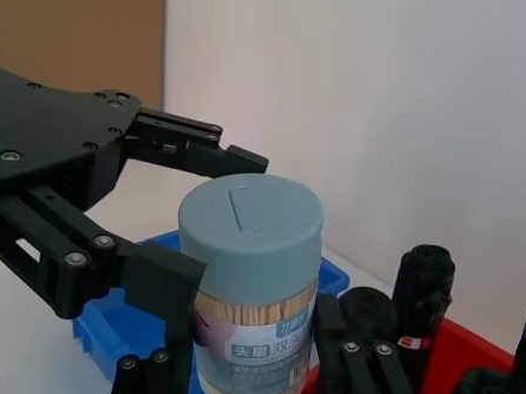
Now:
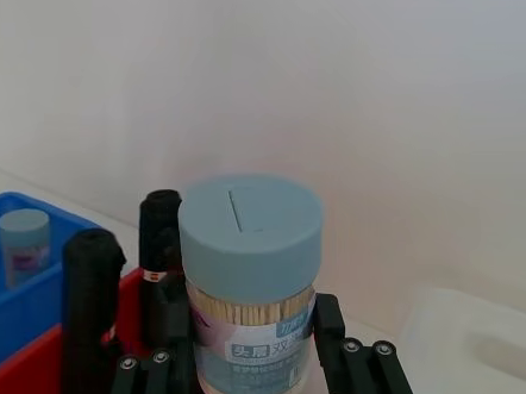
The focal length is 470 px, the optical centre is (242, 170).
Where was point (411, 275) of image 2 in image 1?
out of view
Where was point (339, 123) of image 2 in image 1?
out of view
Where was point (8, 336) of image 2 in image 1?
hidden
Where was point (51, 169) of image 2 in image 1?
hidden
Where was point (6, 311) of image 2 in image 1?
hidden
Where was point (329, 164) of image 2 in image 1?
out of view
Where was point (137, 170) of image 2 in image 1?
[366, 205]
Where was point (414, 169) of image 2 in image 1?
out of view
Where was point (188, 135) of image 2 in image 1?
[436, 175]
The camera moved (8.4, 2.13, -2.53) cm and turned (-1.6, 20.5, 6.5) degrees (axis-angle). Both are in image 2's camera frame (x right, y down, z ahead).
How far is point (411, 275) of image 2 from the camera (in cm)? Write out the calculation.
In image 1: out of view, so can't triangulate
Depth by eye ≈ 48.9 cm
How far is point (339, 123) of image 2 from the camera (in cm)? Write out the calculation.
In image 1: out of view, so can't triangulate
Depth by eye ≈ 47.8 cm
